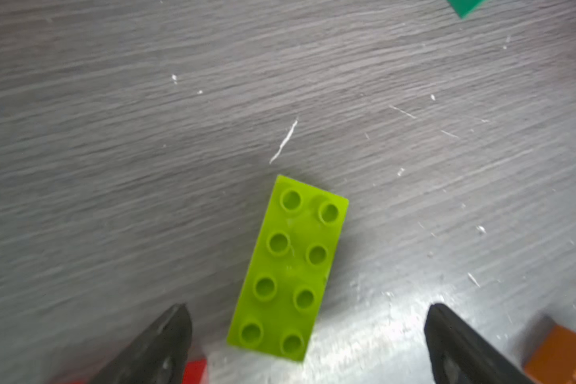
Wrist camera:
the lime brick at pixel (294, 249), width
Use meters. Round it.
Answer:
0.03
